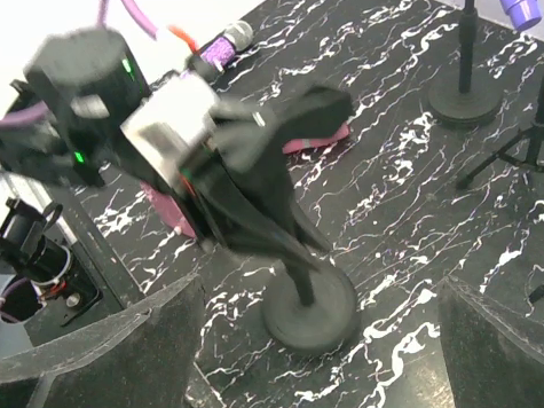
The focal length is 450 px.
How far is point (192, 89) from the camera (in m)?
0.255
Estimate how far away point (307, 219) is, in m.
0.355
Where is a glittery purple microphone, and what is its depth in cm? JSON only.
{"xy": [220, 52], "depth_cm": 82.1}
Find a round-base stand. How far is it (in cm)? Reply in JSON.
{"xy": [316, 329], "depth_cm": 49.0}
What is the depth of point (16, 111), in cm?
35.4
